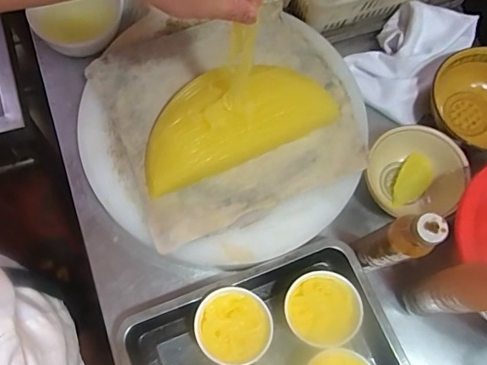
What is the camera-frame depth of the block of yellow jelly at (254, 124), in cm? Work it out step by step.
Edge pixels: (145, 179), (333, 96)
Real size across the line of sight ≈ 31.4 cm
Size in the image = sqrt((333 - 145)^2 + (179 - 96)^2) = 206 px
Focal length ≈ 420 px
Distance from the camera = focal length * real size / size in the image = 420 * 31.4 / 206 = 64.0 cm
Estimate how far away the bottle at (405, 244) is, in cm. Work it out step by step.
Edge pixels: (356, 255), (448, 225)
Real size across the line of sight ≈ 13.6 cm
Size in the image = sqrt((448 - 356)^2 + (255 - 225)^2) = 97 px
Distance from the camera = focal length * real size / size in the image = 420 * 13.6 / 97 = 58.9 cm
